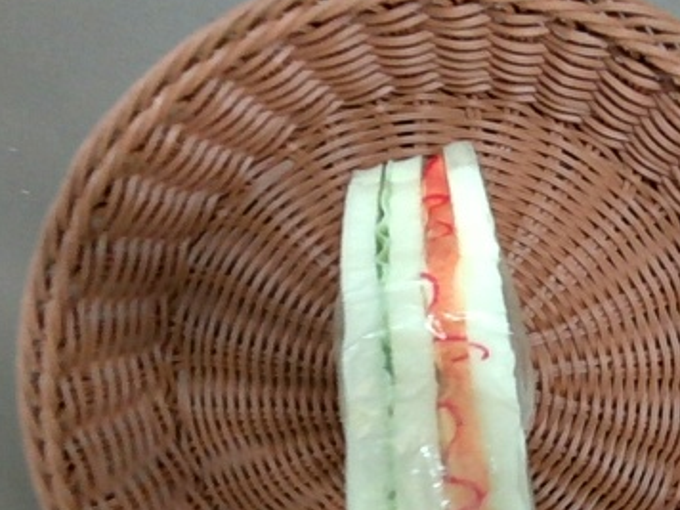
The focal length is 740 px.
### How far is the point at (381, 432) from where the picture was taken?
about 19.1 centimetres

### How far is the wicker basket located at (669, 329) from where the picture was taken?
about 27.0 centimetres

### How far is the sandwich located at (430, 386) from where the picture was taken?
about 19.3 centimetres

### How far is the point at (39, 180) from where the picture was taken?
about 31.8 centimetres

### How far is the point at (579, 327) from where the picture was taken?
about 27.6 centimetres

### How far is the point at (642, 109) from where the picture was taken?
about 24.8 centimetres

